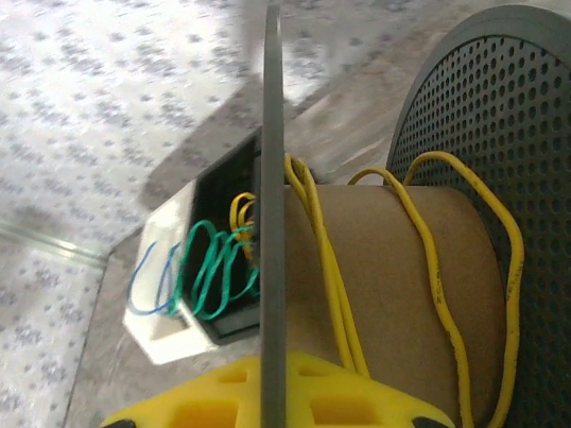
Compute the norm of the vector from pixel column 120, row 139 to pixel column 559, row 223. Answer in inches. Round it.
23 in
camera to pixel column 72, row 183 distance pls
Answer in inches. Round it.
27 in
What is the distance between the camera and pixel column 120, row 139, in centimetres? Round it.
59 cm
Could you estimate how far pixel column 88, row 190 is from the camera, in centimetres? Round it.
70 cm
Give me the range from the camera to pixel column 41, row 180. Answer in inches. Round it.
27 in
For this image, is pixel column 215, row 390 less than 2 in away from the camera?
no
